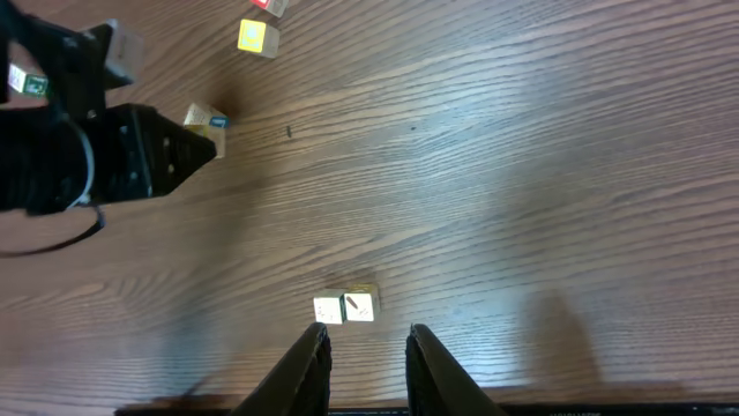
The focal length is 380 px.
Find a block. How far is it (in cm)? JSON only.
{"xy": [258, 34], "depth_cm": 38.2}
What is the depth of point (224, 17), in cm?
42.5
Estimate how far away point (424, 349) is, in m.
0.077
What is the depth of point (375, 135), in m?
0.394
